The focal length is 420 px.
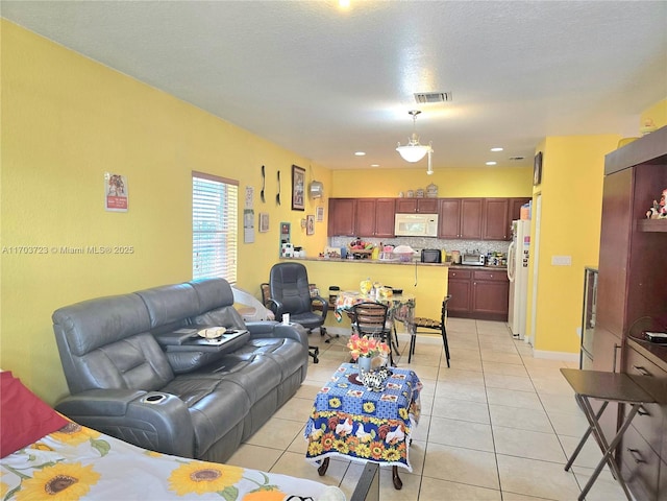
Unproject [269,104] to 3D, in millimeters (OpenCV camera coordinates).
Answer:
(-610, -1383, 3957)

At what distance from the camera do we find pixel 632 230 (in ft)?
8.87

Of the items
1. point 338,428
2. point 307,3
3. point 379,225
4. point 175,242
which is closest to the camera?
point 307,3

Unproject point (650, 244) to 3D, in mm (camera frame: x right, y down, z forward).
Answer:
(2045, -37, 2680)

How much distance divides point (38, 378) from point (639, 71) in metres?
4.57

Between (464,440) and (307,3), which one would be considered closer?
(307,3)

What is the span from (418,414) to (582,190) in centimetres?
369

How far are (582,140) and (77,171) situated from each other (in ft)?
17.2

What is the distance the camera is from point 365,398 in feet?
8.61

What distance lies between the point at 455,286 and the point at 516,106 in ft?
13.3

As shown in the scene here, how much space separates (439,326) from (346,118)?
2569 mm

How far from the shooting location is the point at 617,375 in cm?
262

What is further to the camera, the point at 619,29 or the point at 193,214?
the point at 193,214

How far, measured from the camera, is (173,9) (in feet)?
7.30

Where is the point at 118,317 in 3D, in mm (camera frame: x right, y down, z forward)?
(-1441, 450, 2785)

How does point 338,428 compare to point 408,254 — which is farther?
point 408,254

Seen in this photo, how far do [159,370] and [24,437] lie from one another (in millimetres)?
1052

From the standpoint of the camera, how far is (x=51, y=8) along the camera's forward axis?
7.41 ft

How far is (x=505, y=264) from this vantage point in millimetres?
7324

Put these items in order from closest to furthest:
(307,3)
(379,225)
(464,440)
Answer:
(307,3)
(464,440)
(379,225)

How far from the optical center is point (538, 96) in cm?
354

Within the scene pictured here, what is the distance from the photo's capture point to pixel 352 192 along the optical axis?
843cm

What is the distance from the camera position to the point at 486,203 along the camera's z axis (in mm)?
7574
